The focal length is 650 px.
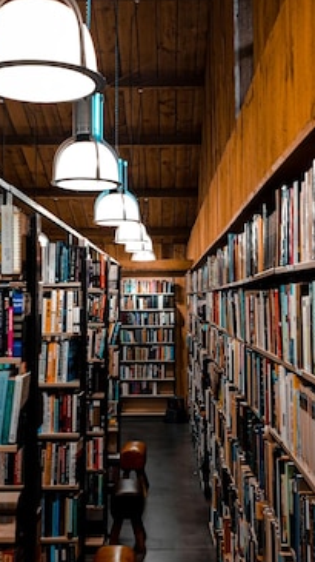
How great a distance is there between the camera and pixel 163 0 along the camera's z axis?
704 cm

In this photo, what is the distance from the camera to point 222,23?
18.4ft

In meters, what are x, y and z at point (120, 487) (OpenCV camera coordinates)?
(-0.31, 1.74, 5.51)

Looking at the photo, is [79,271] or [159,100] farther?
[159,100]

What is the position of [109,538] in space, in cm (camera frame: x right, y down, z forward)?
(-40, 214, 547)

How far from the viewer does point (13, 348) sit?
8.99 feet

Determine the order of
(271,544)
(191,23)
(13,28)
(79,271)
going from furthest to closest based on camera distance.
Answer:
(191,23), (79,271), (271,544), (13,28)

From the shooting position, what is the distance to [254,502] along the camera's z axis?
10.2 ft

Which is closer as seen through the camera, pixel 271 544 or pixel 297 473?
pixel 297 473

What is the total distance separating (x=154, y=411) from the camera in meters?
11.9

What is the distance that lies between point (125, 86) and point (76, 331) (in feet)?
15.8

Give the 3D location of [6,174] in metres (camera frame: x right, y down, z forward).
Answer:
(-2.43, -1.71, 10.38)

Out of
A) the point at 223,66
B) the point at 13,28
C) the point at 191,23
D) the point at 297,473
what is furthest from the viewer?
the point at 191,23

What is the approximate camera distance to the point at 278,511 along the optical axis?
2.51 meters

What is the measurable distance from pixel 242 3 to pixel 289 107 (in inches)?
98.6

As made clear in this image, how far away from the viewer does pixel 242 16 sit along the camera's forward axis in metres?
4.51

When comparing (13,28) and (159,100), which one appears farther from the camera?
(159,100)

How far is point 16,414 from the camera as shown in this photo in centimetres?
266

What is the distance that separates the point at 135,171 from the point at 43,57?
29.2ft

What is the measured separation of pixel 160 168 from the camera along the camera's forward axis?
34.5 ft

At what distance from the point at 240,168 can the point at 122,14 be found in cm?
415

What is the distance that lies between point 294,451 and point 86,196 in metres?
9.14

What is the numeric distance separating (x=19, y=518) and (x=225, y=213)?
9.27ft
